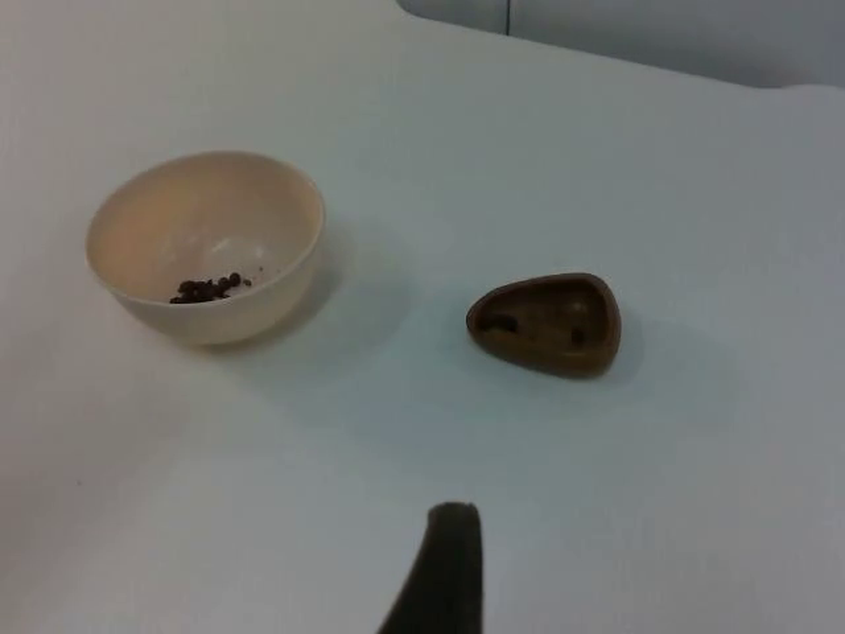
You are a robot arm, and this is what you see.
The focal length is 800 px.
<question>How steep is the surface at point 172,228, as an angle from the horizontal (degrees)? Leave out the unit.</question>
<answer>69</answer>
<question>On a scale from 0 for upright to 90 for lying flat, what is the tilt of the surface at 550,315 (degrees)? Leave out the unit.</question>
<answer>53</answer>
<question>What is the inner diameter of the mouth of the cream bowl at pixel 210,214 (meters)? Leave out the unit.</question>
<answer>0.137</answer>
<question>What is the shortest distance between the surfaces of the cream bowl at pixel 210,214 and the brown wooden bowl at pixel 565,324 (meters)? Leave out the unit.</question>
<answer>0.094</answer>
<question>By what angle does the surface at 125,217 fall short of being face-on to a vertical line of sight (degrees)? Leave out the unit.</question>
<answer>70</answer>
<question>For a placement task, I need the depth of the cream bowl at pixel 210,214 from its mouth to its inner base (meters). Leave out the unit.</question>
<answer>0.066</answer>
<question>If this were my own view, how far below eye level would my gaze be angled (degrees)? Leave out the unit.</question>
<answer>47</answer>
